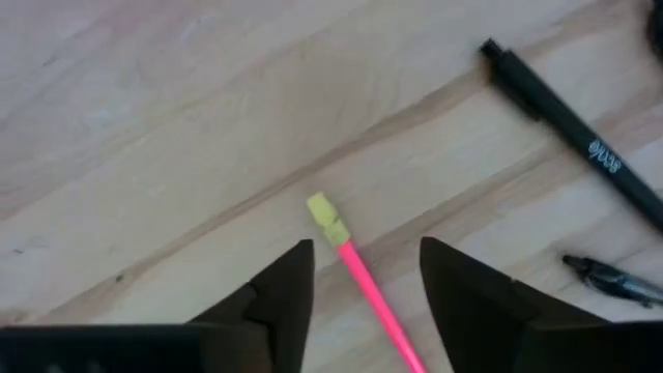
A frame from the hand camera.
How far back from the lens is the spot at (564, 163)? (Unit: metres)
0.17 metres
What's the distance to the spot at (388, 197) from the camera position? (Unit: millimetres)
168 millimetres
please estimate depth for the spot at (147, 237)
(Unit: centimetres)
17 centimetres
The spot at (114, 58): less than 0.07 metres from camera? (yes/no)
No
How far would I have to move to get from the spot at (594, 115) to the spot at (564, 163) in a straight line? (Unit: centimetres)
3 centimetres
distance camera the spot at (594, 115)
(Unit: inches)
6 inches
